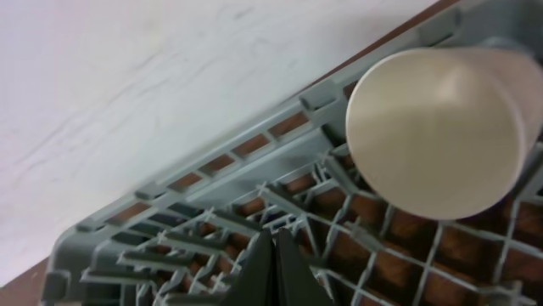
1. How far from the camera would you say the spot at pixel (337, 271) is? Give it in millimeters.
approximately 236 mm
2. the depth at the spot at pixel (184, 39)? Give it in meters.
approximately 0.264 m
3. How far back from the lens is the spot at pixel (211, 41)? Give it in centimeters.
approximately 27.3 cm
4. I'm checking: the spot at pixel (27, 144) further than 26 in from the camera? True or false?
false
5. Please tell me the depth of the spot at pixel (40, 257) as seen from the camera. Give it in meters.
approximately 0.477 m
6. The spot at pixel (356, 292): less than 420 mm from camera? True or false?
true
